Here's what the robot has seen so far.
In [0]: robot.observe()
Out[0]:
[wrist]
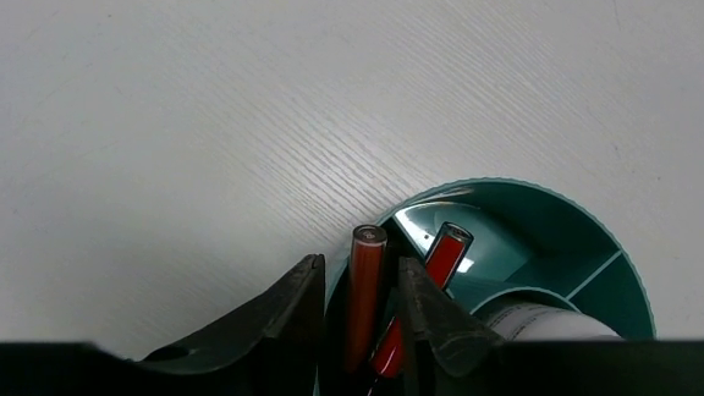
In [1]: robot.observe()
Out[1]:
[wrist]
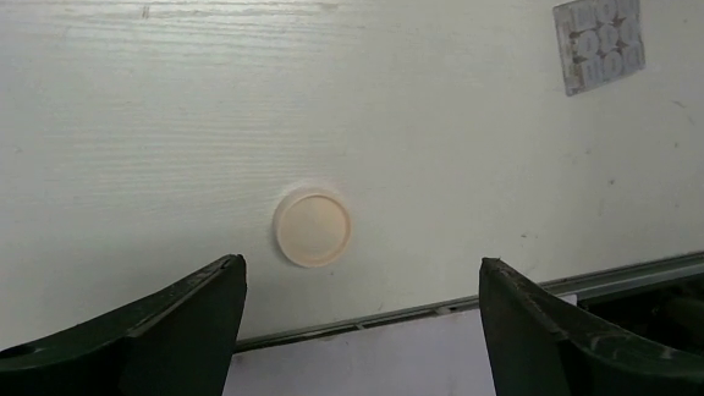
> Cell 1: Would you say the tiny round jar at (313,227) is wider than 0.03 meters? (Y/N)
Y.
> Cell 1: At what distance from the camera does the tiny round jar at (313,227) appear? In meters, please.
Close to 0.304 meters.
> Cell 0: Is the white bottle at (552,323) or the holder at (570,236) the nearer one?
The white bottle, it seems.
